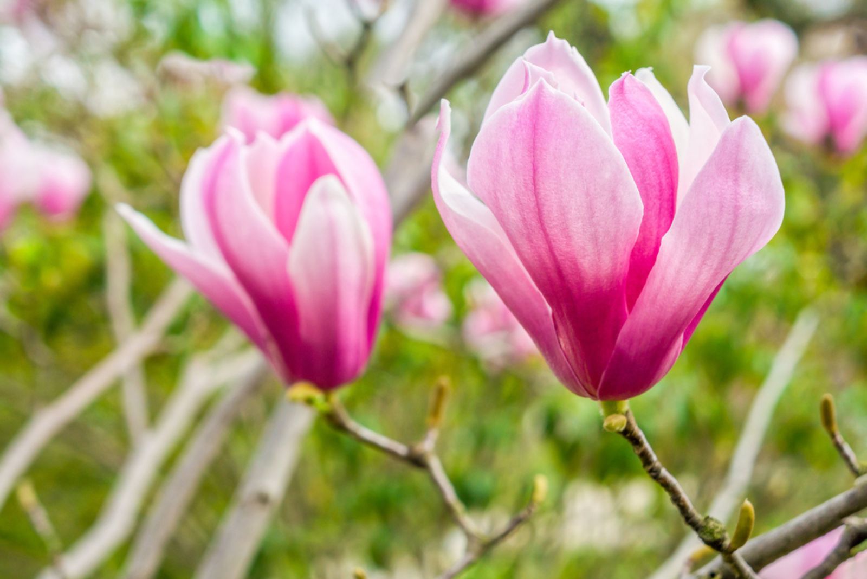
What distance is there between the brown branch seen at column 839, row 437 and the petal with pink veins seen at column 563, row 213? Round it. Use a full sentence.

The distance separating the brown branch seen at column 839, row 437 and the petal with pink veins seen at column 563, row 213 is roughly 12 centimetres.

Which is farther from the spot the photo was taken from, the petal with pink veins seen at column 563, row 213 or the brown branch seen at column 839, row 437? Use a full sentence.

Checking the petal with pink veins seen at column 563, row 213 against the brown branch seen at column 839, row 437, the farther from the camera turns out to be the brown branch.

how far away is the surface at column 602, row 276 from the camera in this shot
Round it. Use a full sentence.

The estimated depth of the surface at column 602, row 276 from the camera is 28 centimetres.

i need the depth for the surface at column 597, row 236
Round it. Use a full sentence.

The picture puts the surface at column 597, row 236 at a depth of 27 centimetres.

